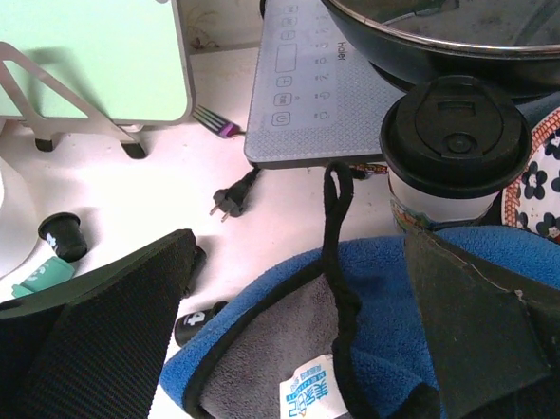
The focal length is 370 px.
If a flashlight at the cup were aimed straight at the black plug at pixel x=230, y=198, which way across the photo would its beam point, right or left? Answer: Left
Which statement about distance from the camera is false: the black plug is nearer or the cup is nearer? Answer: The black plug is nearer
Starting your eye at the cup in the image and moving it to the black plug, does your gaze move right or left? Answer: Left
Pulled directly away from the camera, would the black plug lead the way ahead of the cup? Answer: Yes
